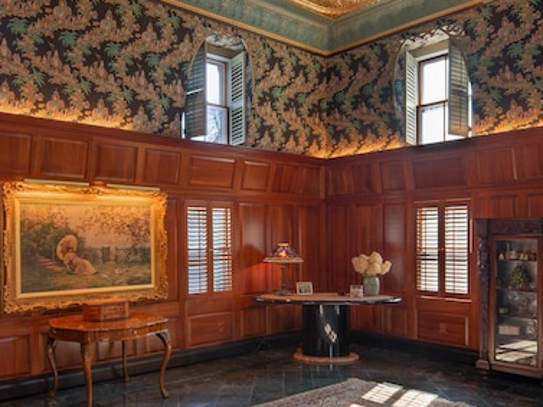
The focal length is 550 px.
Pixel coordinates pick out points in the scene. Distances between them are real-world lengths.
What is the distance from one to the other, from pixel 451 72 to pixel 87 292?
5.13 meters

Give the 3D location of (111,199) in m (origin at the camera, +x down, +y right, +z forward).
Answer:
(-0.05, -1.73, 5.90)

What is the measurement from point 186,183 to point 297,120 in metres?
2.32

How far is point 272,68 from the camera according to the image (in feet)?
25.7

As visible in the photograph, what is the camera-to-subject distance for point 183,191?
6636 mm

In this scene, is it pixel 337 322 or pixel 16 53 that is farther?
pixel 337 322

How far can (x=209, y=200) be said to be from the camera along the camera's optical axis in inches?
272

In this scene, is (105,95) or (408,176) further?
(408,176)

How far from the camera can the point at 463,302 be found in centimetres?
682

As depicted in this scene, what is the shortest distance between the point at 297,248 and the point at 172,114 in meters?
2.65

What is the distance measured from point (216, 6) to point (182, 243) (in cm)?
308

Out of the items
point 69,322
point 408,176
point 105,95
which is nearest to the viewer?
point 69,322

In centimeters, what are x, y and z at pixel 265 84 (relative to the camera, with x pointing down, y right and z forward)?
(-168, -9, 773)

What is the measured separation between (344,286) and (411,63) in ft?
10.8

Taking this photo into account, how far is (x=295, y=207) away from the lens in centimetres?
792

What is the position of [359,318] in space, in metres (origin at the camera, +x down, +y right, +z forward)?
(1.63, 1.24, 7.89)

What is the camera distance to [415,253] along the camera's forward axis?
23.8 feet

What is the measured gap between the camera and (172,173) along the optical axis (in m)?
6.46

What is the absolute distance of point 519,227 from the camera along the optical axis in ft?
19.6

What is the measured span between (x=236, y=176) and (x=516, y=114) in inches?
135

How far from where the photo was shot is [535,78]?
251 inches

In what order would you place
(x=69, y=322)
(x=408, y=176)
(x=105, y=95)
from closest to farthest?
(x=69, y=322)
(x=105, y=95)
(x=408, y=176)
